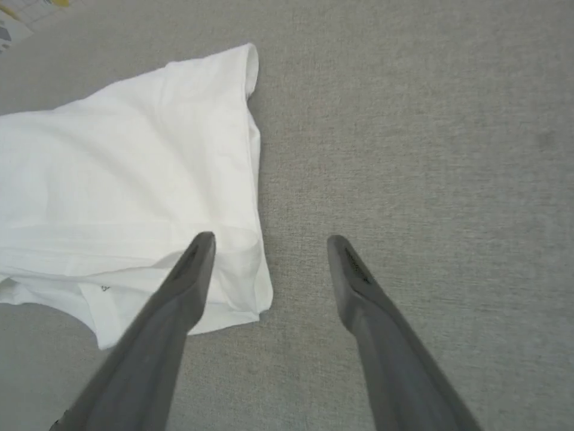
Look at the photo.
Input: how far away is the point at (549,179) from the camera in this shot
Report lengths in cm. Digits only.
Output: 14.1
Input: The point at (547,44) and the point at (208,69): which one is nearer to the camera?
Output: point at (547,44)
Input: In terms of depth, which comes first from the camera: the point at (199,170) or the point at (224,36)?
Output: point at (199,170)
